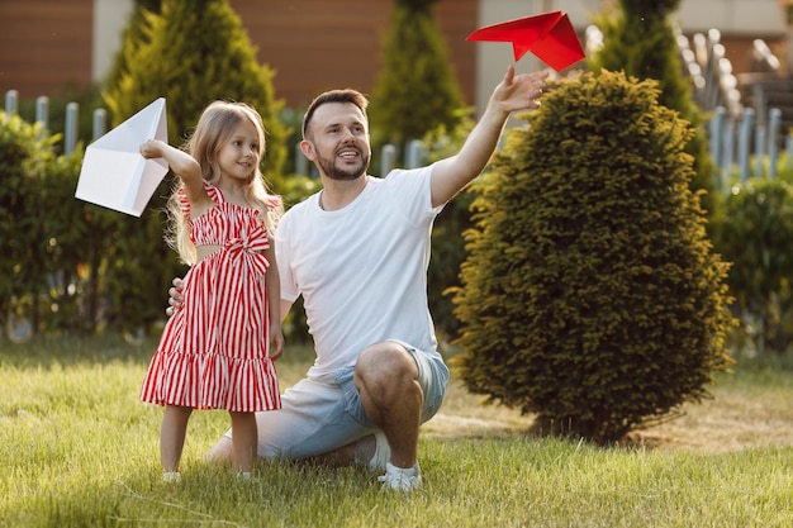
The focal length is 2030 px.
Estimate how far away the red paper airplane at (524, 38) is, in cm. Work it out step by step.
Edge pixels: (466, 39), (569, 18)
Real span ~ 35.2 cm
Apparent span = sqrt((569 - 466)**2 + (39 - 18)**2) = 105 px
Distance from the camera = focal length * real span / apparent span = 2030 * 35.2 / 105 = 680.5 cm
